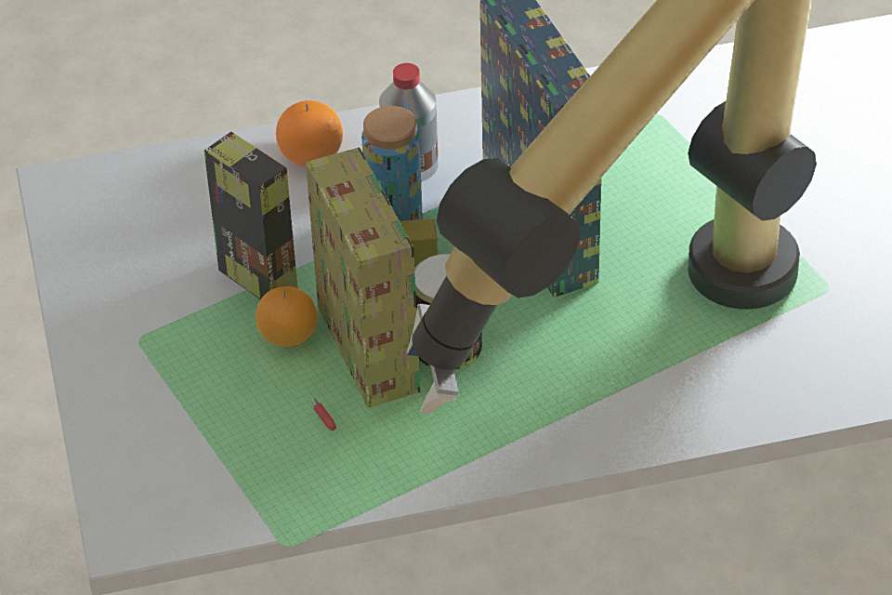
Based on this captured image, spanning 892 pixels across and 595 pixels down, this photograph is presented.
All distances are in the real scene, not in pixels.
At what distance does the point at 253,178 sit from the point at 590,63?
1.56 metres

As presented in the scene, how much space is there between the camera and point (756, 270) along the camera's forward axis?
2.85 metres

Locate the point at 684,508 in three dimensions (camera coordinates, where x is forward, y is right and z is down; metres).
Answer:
(3.587, 0.325, 0.287)

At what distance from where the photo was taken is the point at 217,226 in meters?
2.86

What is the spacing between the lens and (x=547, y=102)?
2.69 metres

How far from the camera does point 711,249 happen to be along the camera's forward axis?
113.02 inches

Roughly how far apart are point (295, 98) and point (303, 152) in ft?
3.98

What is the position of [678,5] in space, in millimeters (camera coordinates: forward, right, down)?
(2483, 220, -276)

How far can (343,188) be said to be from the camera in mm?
2685

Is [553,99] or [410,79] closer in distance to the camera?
[553,99]

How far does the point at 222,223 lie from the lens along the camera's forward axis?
2.85 meters

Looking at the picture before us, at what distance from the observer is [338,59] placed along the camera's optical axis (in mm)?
4247

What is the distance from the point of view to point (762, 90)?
2.66m

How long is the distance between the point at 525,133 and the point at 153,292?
0.45 metres

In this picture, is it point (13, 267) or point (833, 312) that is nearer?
point (833, 312)

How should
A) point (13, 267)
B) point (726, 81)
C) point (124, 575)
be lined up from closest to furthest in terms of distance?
1. point (124, 575)
2. point (726, 81)
3. point (13, 267)

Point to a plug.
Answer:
[323, 415]

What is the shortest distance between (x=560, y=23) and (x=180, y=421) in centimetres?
170.2
